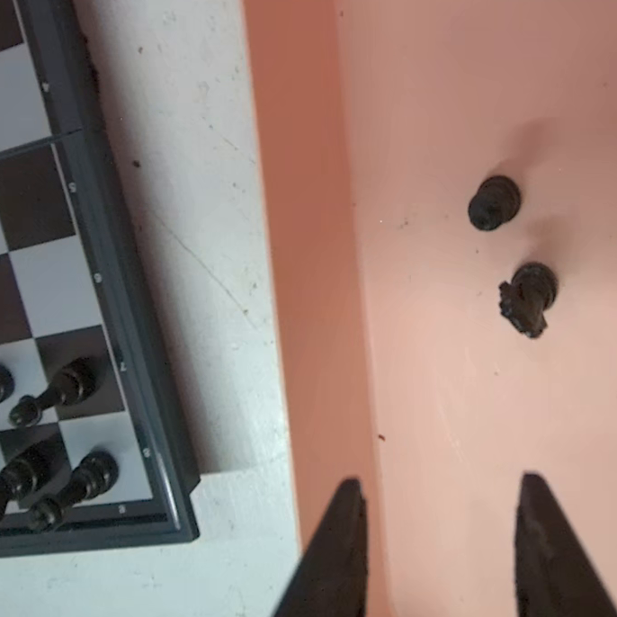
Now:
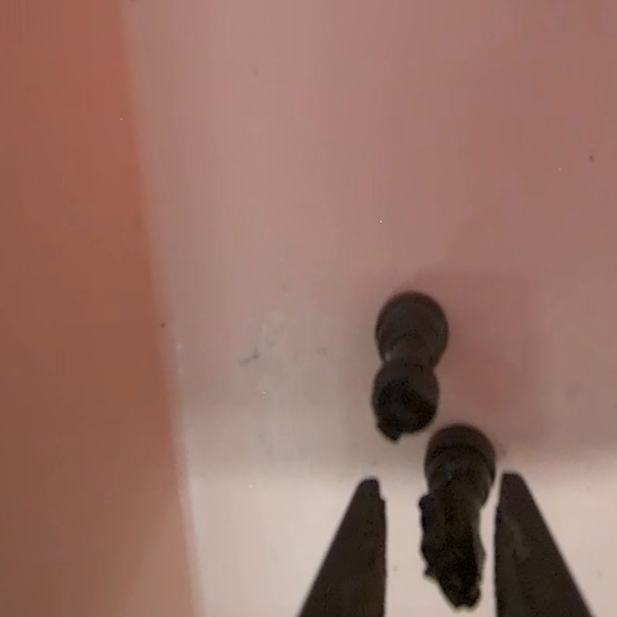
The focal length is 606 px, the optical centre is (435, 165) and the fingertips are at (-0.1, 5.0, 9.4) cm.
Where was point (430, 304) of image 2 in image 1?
[508, 178]
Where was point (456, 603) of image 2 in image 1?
[521, 330]
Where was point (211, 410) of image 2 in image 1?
[381, 259]
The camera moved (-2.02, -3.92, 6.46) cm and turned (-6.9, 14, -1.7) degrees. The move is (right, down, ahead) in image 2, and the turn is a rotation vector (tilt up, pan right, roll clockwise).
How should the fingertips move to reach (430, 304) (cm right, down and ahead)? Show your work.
Match in image 1: (508, 178)
Lens distortion: small
Corrected for the turn = (508, 178) rotated by (6.9, -14, 1.7) degrees = (360, 104)
Parallax in y = 104 - 304 = -200 px
Pixels from centre = 104 - 165 = -61 px
Depth = (focal length × move down - pixels from centre × move ahead) / parallax = (606 × (-3.92) - (-61) × 6.46) / (-200) = (-2375.52 - (-394.06)) / (-200) = -1981.46 / (-200) = 9.9 cm
Right of the camera ≈ -0.1 cm
Down from the camera ≈ 2.1 cm
Offset = (right, down, depth) - fingertips = (-0.1, 2.1, 9.9) - (-0.1, 5.0, 9.4) = (0.0, -2.9, 0.5) cm
Between the fingers? no
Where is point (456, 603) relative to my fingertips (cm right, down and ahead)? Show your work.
Match in image 1: (521, 330)
Lens distortion: small
Corrected for the turn = (521, 330) rotated by (6.9, -14, 1.7) degrees = (368, 253)
Parallax in y = 253 - 603 = -350 px
Pixels from centre = 253 - 165 = 88 px
Depth = (focal length × move down - pixels from centre × move ahead) / parallax = (606 × (-3.92) - 88 × 6.46) / (-350) = (-2375.52 - 568.48) / (-350) = -2944 / (-350) = 8.4 cm
Right of the camera ≈ 0.3 cm
Down from the camera ≈ 5.7 cm
Offset = (right, down, depth) - fingertips = (0.3, 5.7, 8.4) - (-0.1, 5.0, 9.4) = (0.4, 0.7, -1.0) cm
Between the fingers? yes
